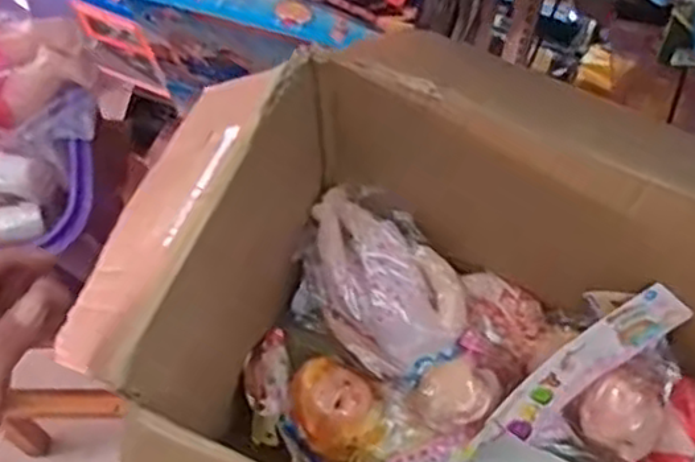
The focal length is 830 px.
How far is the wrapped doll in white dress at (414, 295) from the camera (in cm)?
77.5
